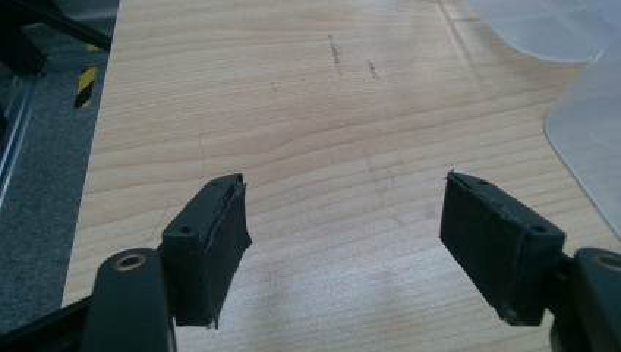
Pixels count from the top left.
the case at (585,132) depth estimate ... 0.167 m.
camera-to-point at (265,250) distance ... 0.142 m.
range to the point at (390,74) ... 0.200 m.
camera distance the point at (49,60) minus the point at (409,65) ... 0.970 m.
depth margin the point at (88,65) over the point at (186,34) ... 0.934 m.
the point at (314,50) depth ... 0.213 m.
range the case at (585,132) to the point at (409,65) ... 0.102 m.
distance between the point at (186,34) and the point at (390,74) ... 0.145 m.
